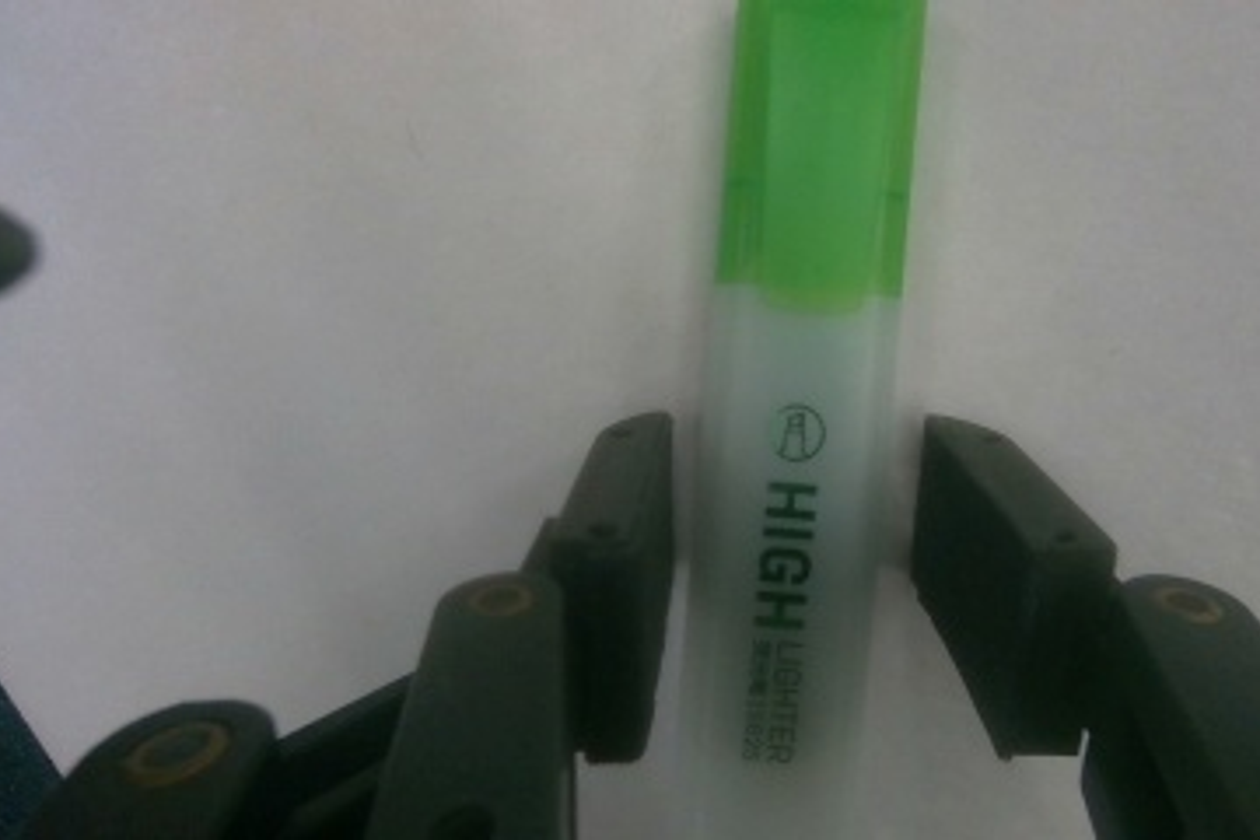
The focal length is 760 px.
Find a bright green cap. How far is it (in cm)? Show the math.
Position in the image: (827, 50)
Opposite edges: (728, 144), (909, 159)
Size in pixels = sqrt((909 - 728)^2 + (159 - 144)^2) = 182 px
Real size: about 2.0 cm
Distance from the camera = focal length * real size / size in pixels = 760 * 2.0 / 182 = 8.4 cm
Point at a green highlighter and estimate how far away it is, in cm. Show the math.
Position in the image: (796, 411)
Opposite edges: (705, 411), (890, 424)
Size in pixels = sqrt((890 - 705)^2 + (424 - 411)^2) = 185 px
Real size: about 2.2 cm
Distance from the camera = focal length * real size / size in pixels = 760 * 2.2 / 185 = 9.0 cm
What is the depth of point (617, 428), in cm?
9.6
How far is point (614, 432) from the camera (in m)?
0.09
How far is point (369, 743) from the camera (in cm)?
6.3
